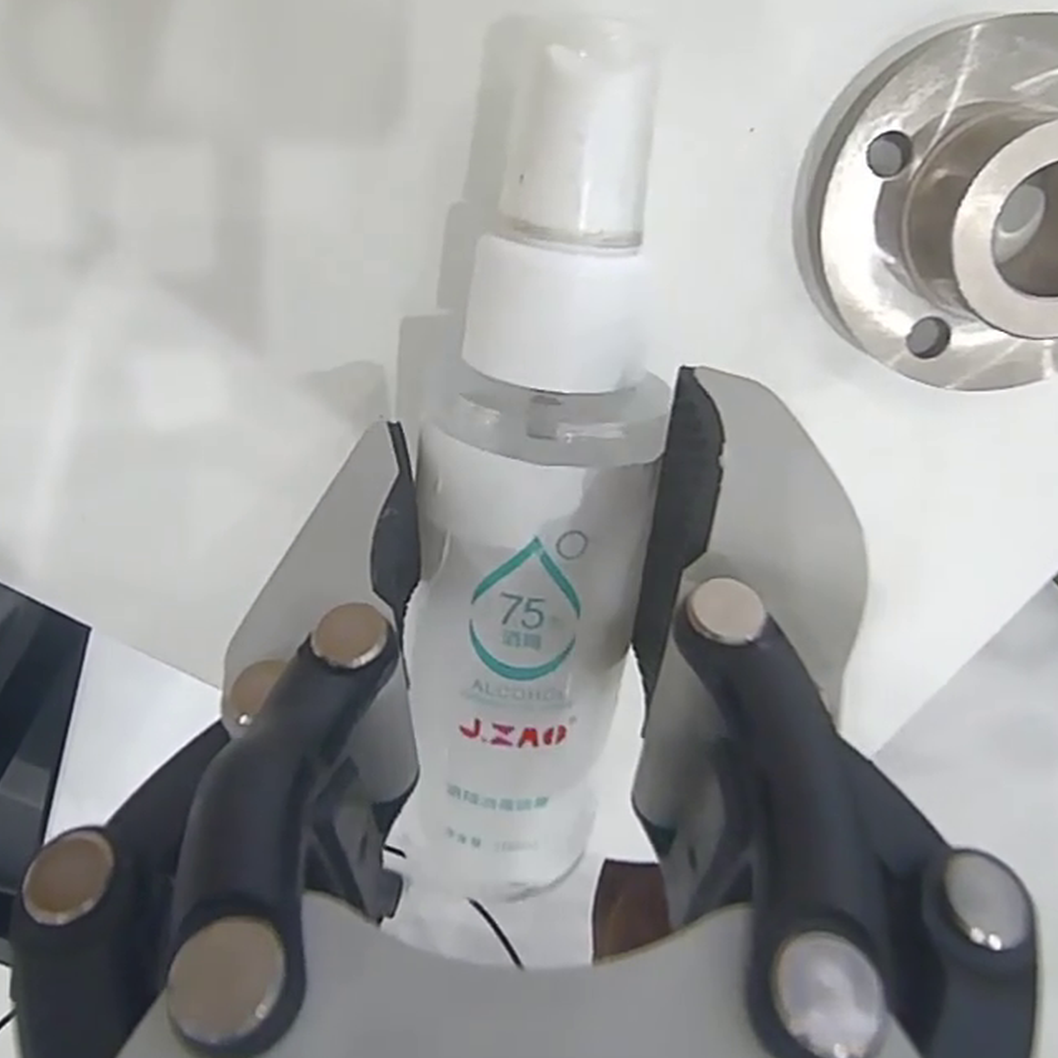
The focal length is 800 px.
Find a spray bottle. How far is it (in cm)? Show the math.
Position in the image: (543, 438)
Opposite edges: (420, 438), (653, 478)
Size in the image = √((653 − 420)² + (478 − 438)²) = 236 px
Actual size ≈ 3.4 cm
Depth = focal length × actual size / size in the image = 800 × 3.4 / 236 = 11.5 cm
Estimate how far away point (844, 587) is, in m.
0.10
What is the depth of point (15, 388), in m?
0.16
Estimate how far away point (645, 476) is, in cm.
11.4
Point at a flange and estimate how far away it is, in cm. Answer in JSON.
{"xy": [999, 201], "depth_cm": 10.3}
